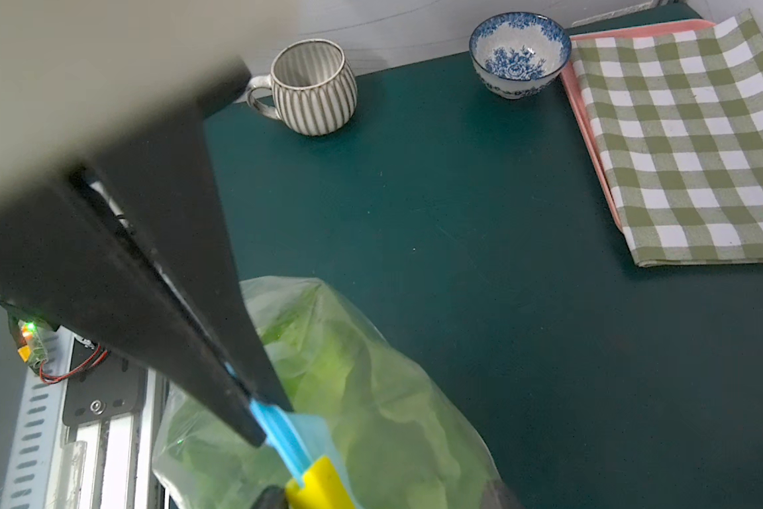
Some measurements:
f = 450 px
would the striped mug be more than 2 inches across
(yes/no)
yes
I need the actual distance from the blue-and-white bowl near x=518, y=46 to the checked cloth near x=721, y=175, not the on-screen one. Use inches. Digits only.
11
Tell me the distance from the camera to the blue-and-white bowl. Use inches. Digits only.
23
